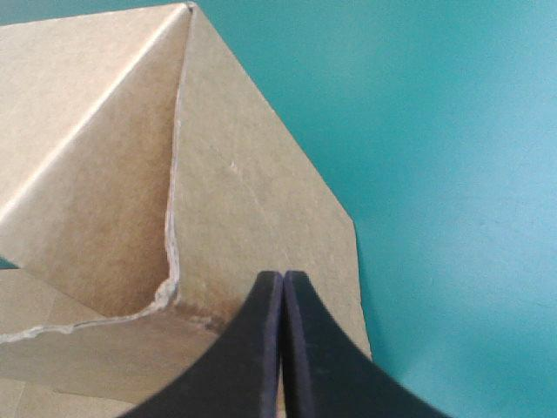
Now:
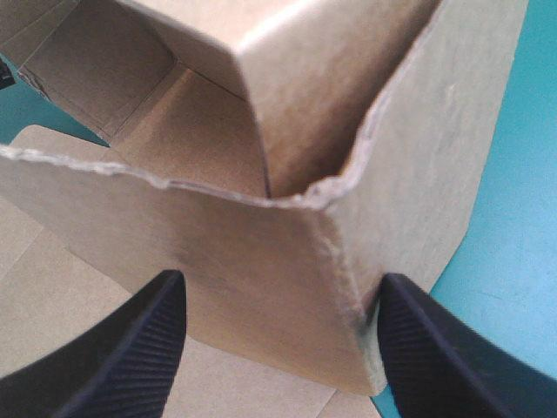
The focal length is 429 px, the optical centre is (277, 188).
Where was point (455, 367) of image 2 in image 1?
on the gripper
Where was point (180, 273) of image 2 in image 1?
on the gripper
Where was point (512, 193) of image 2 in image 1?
[375, 182]
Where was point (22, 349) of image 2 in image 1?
out of view
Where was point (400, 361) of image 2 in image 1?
on the gripper
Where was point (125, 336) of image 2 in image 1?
on the gripper
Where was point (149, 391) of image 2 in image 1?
on the gripper
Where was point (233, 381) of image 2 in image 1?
out of view
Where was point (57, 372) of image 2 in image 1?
on the gripper
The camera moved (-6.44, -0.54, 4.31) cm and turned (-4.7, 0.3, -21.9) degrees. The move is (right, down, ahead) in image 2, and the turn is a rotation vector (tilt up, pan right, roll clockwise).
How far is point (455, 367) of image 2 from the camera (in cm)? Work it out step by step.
In image 1: it moves with the camera, so can't triangulate
Estimated depth ~ 7.6 cm
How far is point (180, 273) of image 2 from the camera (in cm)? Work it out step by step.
In image 1: it moves with the camera, so can't triangulate
Estimated depth ~ 11.5 cm
